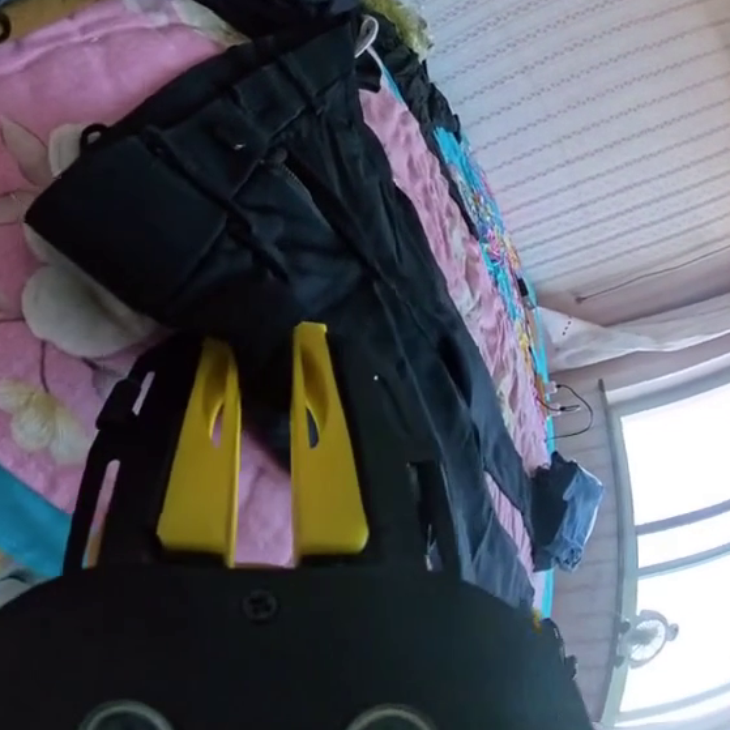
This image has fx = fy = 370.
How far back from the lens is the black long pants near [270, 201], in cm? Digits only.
22.5
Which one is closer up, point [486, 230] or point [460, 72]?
point [486, 230]
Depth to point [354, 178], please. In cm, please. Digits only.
33.3
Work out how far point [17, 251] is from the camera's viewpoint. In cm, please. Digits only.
10.7
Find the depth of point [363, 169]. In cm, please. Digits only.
36.6
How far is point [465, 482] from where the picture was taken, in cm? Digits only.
44.0
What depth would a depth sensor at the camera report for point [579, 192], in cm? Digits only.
202.5
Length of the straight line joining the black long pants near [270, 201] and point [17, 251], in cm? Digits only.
16.2
